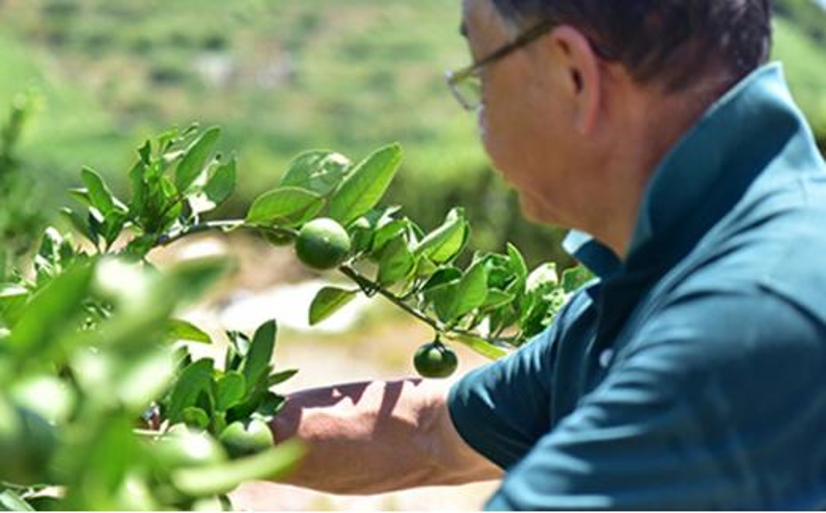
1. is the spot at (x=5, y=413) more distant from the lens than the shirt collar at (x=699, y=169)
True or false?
False
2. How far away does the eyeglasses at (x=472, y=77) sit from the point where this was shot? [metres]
Approximately 2.108 m
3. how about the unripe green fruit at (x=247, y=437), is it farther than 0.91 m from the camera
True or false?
True
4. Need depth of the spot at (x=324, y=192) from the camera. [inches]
Approximately 90.8 in
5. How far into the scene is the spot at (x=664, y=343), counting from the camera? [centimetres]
Approximately 176.5 cm
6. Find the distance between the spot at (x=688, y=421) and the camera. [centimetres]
Approximately 173.8 cm
